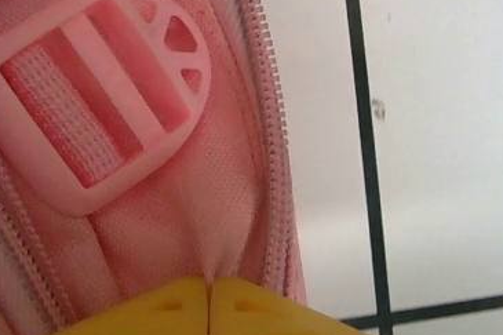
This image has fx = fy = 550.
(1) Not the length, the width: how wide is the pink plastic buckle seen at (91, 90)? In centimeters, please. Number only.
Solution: 4.5
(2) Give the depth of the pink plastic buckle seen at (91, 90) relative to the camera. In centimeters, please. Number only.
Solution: 10.6
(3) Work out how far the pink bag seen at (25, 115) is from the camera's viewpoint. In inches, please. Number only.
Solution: 4.1
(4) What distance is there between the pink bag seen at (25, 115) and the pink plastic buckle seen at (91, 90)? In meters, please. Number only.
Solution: 0.013
